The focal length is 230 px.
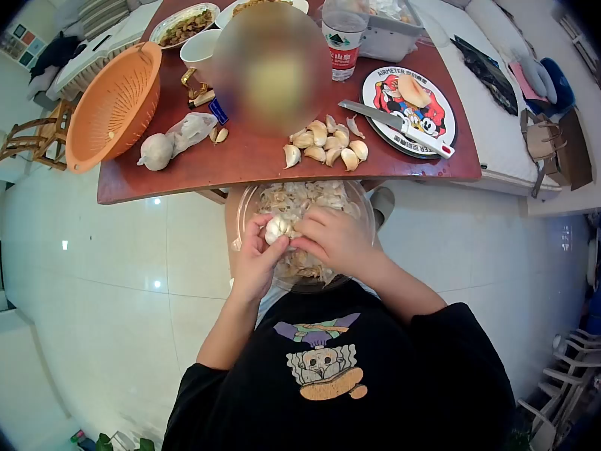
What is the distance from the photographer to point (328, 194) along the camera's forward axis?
402 millimetres

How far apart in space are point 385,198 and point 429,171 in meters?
0.60

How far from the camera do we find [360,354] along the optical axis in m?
0.32

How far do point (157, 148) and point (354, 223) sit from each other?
0.32 meters

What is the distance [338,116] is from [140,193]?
36.1 centimetres

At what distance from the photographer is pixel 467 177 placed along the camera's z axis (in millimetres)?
346

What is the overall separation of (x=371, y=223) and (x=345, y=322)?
185 mm

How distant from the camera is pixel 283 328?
0.29m

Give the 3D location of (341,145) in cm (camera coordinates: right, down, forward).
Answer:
(6.2, -12.1, 33.2)

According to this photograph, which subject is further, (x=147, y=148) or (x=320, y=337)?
(x=147, y=148)

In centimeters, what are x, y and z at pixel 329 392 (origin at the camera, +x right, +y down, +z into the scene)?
(3.0, 16.3, 18.2)

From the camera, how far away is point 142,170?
1.094 ft

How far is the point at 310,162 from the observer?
0.34m

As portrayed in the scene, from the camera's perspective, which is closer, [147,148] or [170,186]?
[147,148]

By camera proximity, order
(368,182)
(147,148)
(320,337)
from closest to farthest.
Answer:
(320,337) < (147,148) < (368,182)

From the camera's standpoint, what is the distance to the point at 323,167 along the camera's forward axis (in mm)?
340

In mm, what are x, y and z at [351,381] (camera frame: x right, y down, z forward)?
(53, 155, 189)

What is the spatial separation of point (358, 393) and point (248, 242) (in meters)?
0.25

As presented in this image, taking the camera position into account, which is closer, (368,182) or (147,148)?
(147,148)

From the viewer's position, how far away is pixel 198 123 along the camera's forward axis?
0.959ft

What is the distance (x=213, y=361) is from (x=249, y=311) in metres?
0.12

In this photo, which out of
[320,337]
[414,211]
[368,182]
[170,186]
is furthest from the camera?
[414,211]

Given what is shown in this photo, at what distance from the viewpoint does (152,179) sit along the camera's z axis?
1.090ft
